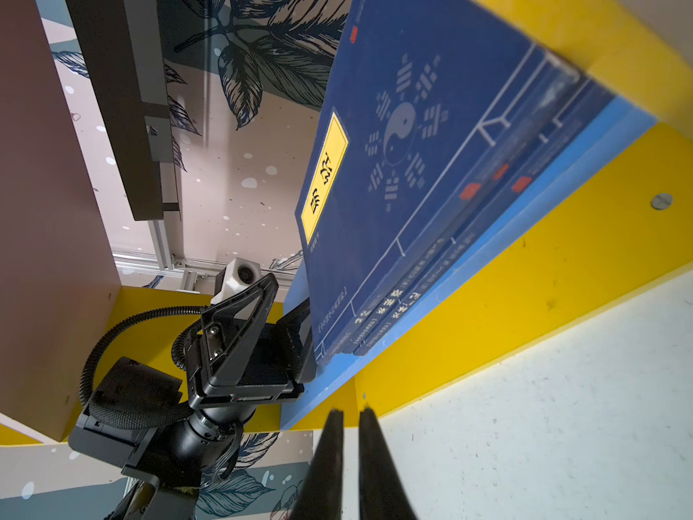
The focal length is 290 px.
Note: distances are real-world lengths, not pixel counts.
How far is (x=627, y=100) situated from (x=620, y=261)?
0.153 m

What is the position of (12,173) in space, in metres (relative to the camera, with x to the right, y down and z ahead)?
(-0.236, -0.057, 0.209)

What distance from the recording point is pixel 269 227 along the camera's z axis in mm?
741

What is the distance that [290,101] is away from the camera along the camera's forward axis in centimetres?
46.9

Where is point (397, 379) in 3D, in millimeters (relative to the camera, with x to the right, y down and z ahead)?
(71, 155, 407)

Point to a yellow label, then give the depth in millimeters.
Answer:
[325, 178], 196 millimeters

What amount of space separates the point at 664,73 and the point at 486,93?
43mm

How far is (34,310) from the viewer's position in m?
0.258

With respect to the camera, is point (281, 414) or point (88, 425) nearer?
point (88, 425)

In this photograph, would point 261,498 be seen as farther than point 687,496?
Yes

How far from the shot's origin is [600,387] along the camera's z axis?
0.653 feet

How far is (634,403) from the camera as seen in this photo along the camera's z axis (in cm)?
18.1

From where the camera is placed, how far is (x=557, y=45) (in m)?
0.067

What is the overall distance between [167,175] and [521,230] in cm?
42.0

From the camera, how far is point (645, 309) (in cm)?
18.2

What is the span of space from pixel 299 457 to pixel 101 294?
1.970 feet

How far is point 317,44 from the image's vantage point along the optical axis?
1.322 ft

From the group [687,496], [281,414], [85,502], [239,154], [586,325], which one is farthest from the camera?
[85,502]
